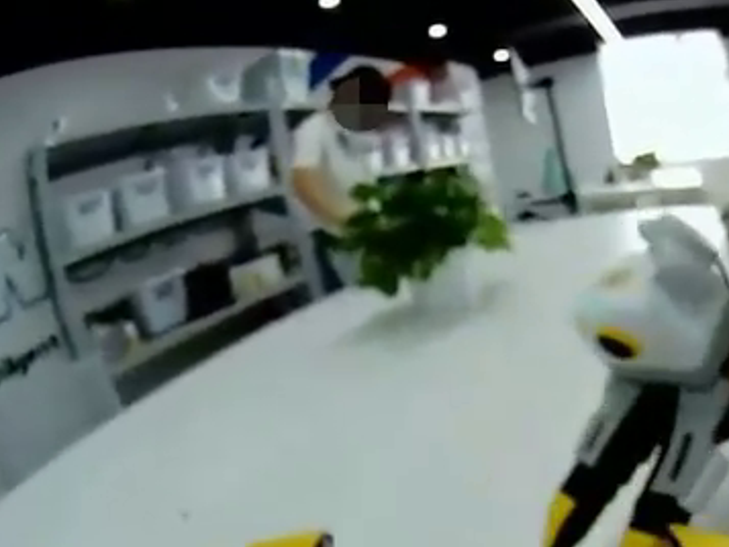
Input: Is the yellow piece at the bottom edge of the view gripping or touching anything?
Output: No, nothing can be seen held by or touching it.
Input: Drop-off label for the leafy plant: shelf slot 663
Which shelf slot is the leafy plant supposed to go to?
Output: Shelf slot 663
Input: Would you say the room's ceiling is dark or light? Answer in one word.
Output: Dark
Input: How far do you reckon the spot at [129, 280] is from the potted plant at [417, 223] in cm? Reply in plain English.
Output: Straight line: 215 centimeters.
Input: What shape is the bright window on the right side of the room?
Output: It looks roughly rectangular.
